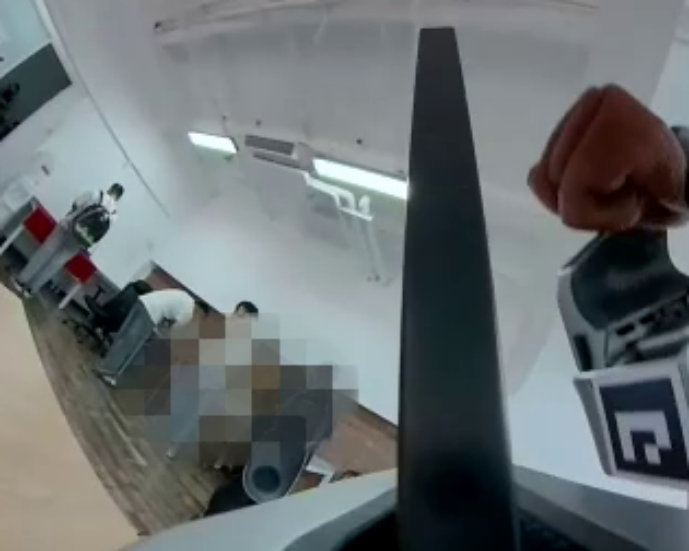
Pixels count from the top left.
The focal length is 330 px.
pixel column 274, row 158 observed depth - 12.0 feet.
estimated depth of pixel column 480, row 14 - 6.3 feet.
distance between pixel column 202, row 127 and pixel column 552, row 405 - 20.8 feet.
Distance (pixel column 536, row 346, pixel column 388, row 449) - 6.6 feet.
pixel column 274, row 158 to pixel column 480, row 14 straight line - 8.0 feet.
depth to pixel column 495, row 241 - 11.3 feet.
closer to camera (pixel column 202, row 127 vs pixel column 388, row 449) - Pixel column 388, row 449.
